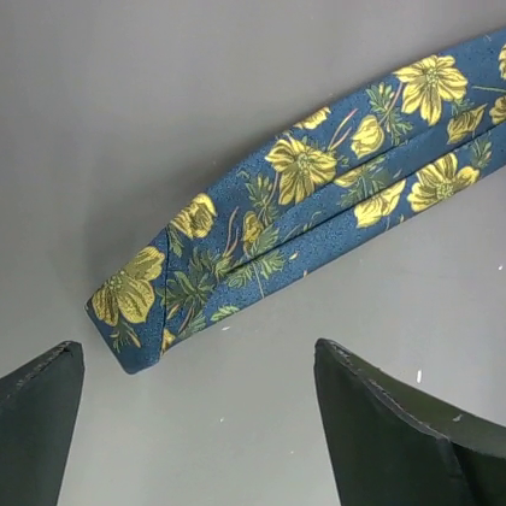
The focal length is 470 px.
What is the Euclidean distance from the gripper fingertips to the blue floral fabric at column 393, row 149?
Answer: Around 17.9 cm.
